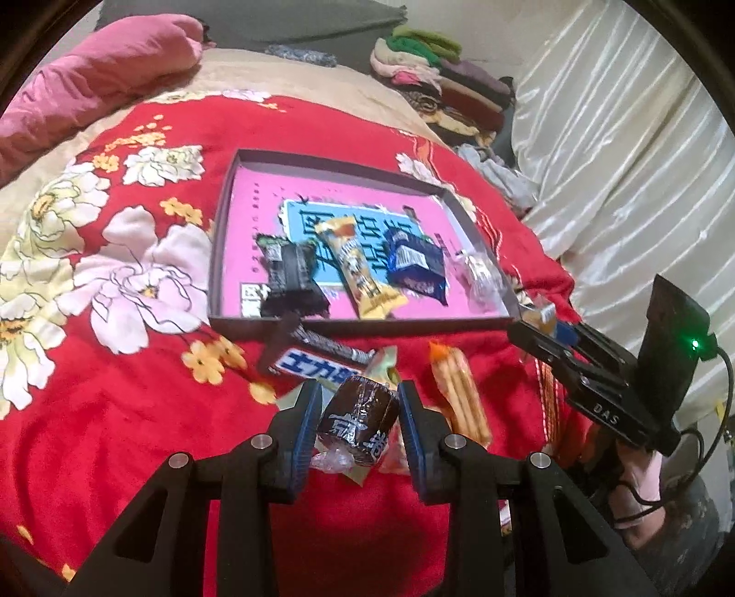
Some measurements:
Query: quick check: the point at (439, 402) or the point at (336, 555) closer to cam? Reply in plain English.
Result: The point at (336, 555) is closest.
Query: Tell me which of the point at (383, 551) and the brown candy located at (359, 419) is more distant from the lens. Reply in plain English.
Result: The point at (383, 551) lies farther out.
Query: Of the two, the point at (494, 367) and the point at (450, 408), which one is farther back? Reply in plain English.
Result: The point at (494, 367) is more distant.
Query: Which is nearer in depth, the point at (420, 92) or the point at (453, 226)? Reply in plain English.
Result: Looks like the point at (453, 226).
